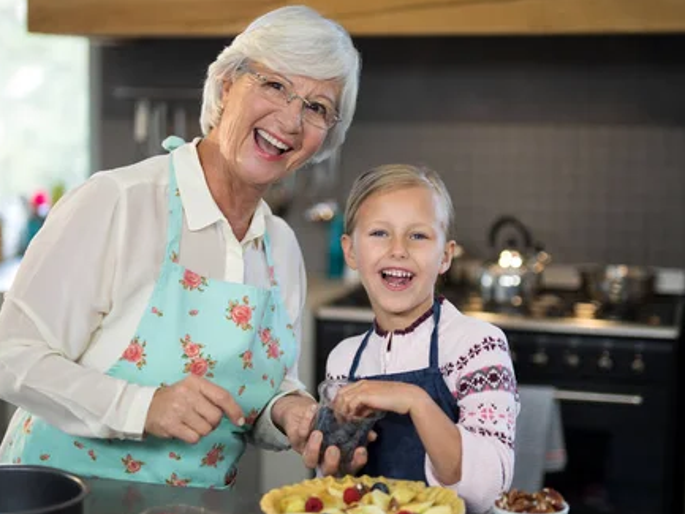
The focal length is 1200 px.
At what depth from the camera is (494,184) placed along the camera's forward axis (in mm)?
3713

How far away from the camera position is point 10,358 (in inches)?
66.9

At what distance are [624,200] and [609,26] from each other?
0.70m

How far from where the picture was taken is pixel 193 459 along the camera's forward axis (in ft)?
6.02

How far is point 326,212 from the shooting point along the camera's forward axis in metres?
3.79

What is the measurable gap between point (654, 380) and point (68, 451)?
172 cm

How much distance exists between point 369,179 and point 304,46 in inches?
8.9

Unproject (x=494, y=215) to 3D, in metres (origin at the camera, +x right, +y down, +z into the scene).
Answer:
(0.47, -0.13, 3.72)

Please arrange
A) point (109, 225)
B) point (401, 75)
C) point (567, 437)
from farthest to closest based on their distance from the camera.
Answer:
1. point (401, 75)
2. point (567, 437)
3. point (109, 225)

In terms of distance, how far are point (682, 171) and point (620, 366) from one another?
81cm

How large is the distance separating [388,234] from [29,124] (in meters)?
2.63

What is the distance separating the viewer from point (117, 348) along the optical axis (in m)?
1.82

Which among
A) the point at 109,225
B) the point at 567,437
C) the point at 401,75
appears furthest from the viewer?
the point at 401,75

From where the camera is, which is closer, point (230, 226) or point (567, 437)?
point (230, 226)

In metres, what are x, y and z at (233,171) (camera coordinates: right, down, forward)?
(-0.17, -0.14, 1.90)

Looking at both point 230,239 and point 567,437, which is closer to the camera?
point 230,239

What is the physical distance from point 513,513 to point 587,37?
95.7 inches

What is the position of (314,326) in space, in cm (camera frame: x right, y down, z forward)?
(-8, 19, 321)

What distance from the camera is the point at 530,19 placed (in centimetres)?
315

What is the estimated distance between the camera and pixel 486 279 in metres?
3.33

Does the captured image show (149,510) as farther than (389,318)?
No

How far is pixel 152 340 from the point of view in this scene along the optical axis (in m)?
1.82

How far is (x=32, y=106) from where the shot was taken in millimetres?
4144
